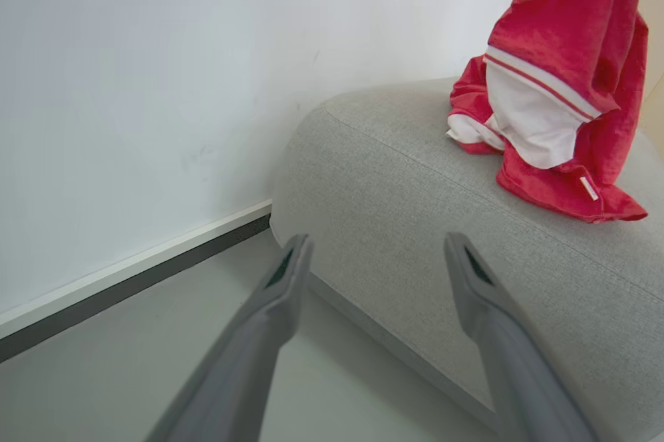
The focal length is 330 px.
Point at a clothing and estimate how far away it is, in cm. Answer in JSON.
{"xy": [545, 97], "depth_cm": 30.7}
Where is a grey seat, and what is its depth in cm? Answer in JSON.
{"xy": [613, 283], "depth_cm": 29.7}
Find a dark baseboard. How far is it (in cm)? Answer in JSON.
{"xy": [48, 324], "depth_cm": 40.0}
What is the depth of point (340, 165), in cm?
39.9
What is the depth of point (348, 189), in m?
0.396
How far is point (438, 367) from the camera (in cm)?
41.1
